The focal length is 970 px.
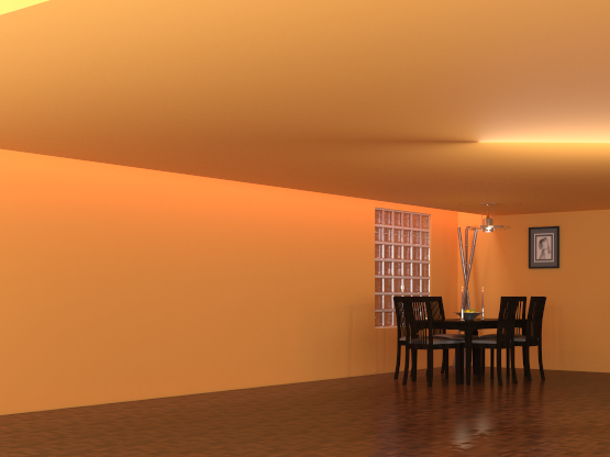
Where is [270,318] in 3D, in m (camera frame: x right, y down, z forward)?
(-0.30, 0.80, 8.70)

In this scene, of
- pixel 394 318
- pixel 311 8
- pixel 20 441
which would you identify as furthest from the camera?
pixel 394 318

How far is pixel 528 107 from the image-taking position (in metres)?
4.72

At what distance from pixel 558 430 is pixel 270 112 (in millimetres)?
2572

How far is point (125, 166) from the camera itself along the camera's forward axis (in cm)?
750

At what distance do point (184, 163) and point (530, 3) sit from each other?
13.2 ft

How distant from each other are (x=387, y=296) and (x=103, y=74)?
21.1 ft

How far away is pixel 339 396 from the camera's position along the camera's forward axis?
7732 millimetres

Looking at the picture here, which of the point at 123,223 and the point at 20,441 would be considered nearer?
the point at 20,441

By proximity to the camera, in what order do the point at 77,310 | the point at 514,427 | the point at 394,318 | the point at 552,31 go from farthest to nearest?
the point at 394,318 → the point at 77,310 → the point at 514,427 → the point at 552,31

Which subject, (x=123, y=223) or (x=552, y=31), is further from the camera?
(x=123, y=223)

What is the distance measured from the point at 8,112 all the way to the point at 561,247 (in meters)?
7.00

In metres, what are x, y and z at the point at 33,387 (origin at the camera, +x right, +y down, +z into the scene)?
(-1.88, 1.10, 6.76)

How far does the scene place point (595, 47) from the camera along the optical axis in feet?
11.8

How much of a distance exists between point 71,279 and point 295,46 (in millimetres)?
3937

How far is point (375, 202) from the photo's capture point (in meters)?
10.0

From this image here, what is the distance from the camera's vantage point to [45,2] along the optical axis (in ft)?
10.3

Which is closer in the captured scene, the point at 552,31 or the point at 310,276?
the point at 552,31

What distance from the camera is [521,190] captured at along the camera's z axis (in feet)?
27.5

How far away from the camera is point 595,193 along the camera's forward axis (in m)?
8.63

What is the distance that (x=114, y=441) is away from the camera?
17.5ft

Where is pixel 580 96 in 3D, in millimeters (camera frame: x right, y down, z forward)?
(1259, -603, 4459)

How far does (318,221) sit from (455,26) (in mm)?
5984
